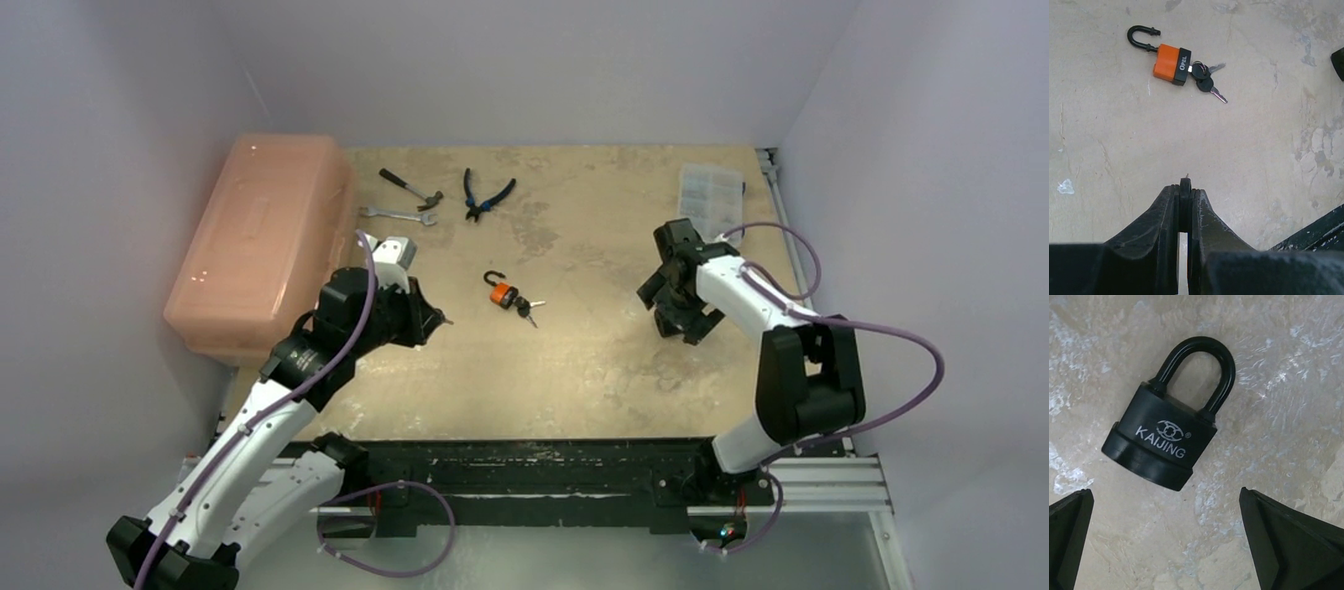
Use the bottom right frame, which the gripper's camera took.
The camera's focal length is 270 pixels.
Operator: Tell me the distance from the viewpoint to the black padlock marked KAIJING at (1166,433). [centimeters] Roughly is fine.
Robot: ~15 centimeters
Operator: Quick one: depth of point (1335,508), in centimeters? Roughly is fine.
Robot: ~22 centimeters
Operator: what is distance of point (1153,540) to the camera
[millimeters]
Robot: ~217 millimeters
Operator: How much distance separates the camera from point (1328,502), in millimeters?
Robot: ~213 millimeters
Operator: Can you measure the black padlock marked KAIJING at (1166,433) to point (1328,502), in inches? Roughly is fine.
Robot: ~6 inches
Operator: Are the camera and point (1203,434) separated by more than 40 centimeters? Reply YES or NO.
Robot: NO
